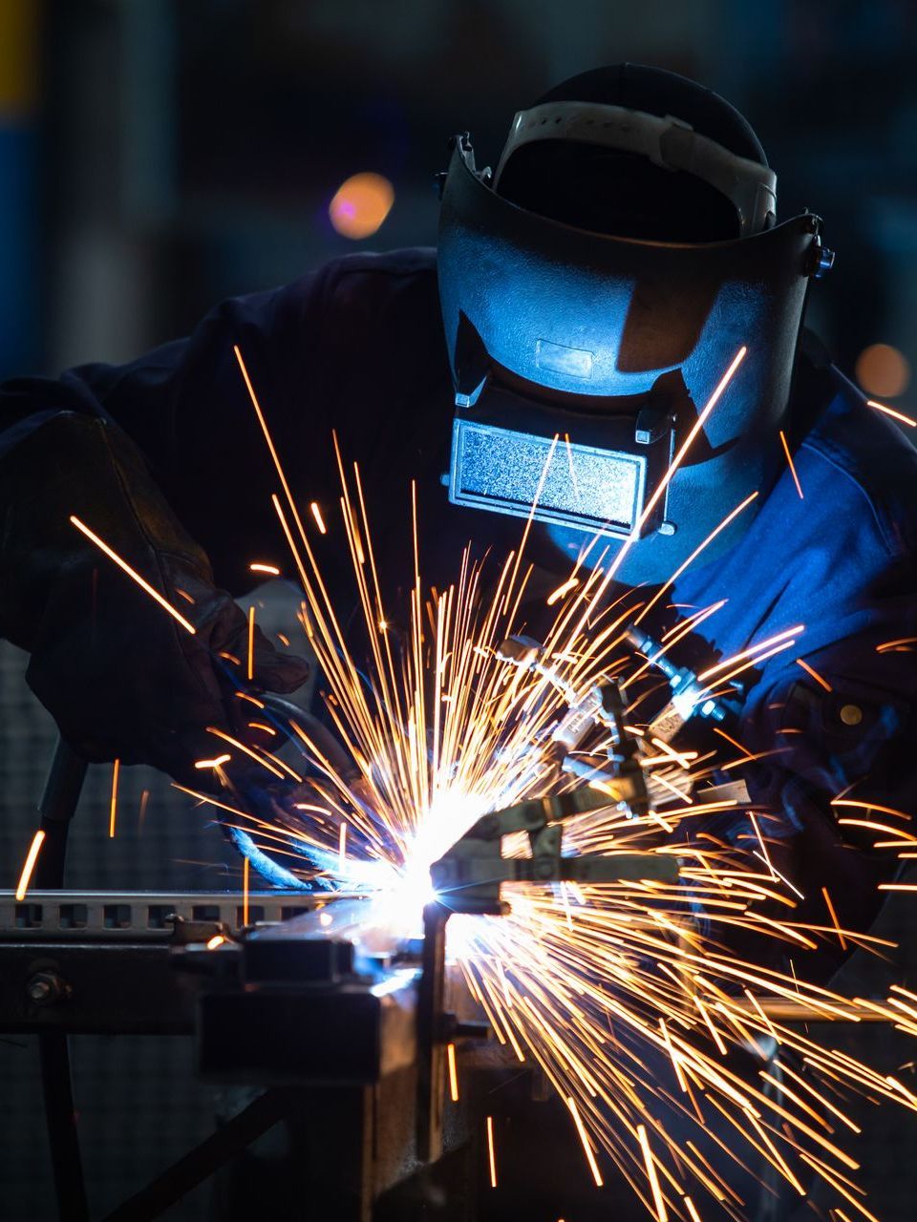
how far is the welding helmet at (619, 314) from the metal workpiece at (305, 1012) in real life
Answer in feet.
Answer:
1.7 ft
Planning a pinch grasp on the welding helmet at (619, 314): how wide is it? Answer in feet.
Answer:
0.8 ft
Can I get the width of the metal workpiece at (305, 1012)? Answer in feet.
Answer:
0.4 ft
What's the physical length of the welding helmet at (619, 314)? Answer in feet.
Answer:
1.1 ft
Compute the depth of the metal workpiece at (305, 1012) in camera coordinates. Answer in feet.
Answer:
3.3 ft
